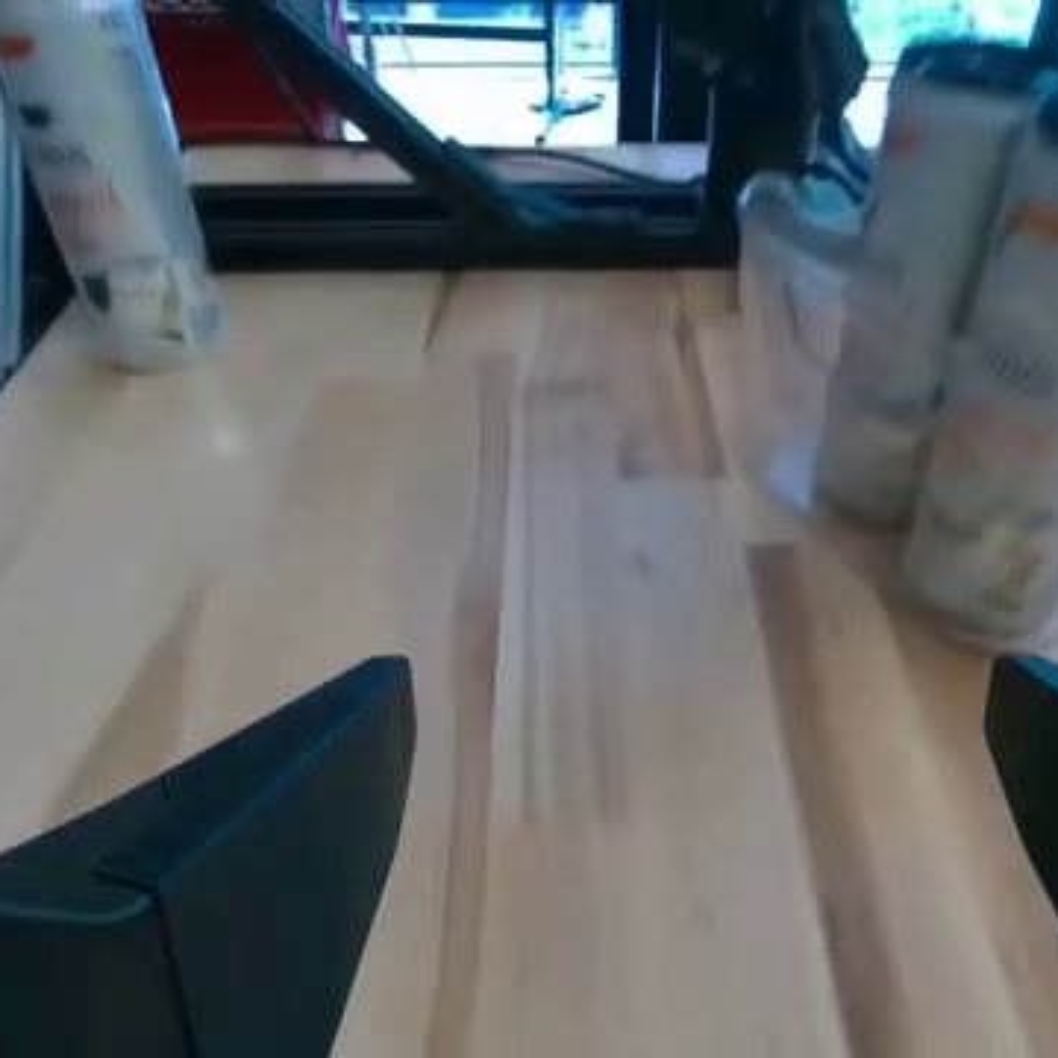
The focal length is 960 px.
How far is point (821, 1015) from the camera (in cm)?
22.7
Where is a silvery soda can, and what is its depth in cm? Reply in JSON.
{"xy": [66, 45], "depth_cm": 34.5}
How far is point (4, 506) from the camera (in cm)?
36.0
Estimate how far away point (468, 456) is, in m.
0.389
